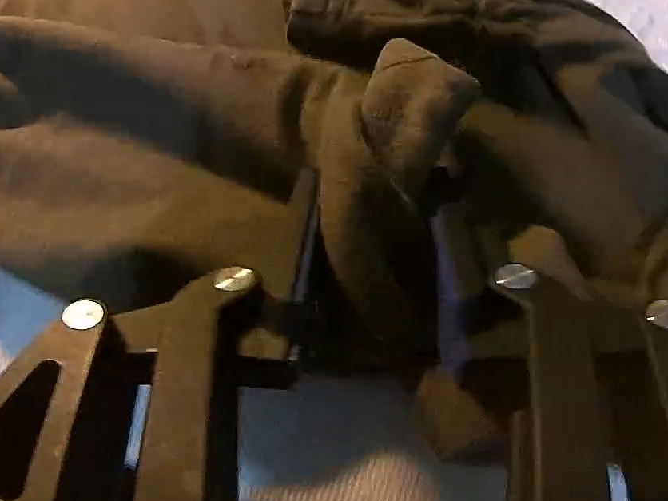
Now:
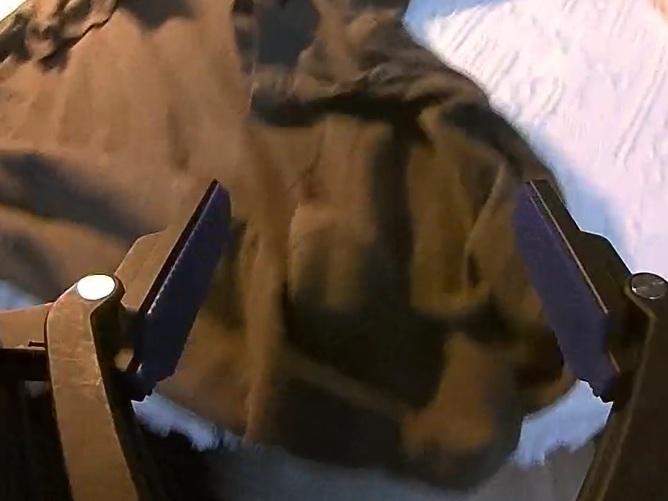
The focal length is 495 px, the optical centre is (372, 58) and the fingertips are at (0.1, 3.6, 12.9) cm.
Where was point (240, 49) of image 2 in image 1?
out of view
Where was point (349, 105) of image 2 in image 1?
[436, 39]
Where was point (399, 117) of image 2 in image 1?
[513, 68]
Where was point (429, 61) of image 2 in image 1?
out of view
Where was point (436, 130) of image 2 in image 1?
[589, 95]
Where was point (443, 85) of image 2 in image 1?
[594, 33]
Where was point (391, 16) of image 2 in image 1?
out of view
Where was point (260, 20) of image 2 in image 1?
out of view
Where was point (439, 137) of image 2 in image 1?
[594, 104]
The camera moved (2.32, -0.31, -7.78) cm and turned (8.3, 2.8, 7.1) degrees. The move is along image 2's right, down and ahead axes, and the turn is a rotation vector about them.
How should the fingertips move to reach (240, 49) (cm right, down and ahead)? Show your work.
In image 1: out of view, so can't triangulate
Estimated depth ~ 26.8 cm
Right of the camera ~ -7.3 cm
Down from the camera ~ -0.5 cm
Offset = (right, down, depth) - fingertips = (-7.3, -0.5, 26.8) - (0.1, 3.6, 12.9) = (-7.4, -4.1, 13.9) cm
Between the fingers? no
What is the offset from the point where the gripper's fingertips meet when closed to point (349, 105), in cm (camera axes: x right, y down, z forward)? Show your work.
In image 1: (436, 39)
Lens distortion: small
With the camera's turn undone = (436, 39) rotated by (-8.3, -2.8, -7.1) degrees = (413, 104)
Disparity in x = 413 - 349 = 64 px
Pixels from centre = 413 - 372 = 41 px
Depth = (focal length * move right - pixels from centre * move ahead) / disparity = (495 * 2.32 - 41 * (-7.78)) / 64 = (1148.4 - (-318.98)) / 64 = 1467.38 / 64 = 22.9 cm
Right of the camera = (x - centre x) * depth / focal length = (349 - 372) * 22.9 / 495 = -1.1 cm
Down from the camera = (y - centre y) * depth / focal length = (105 - 58) * 22.9 / 495 = 2.2 cm
Offset = (right, down, depth) - fingertips = (-1.1, 2.2, 22.9) - (0.1, 3.6, 12.9) = (-1.2, -1.4, 10.0) cm
Between the fingers? no
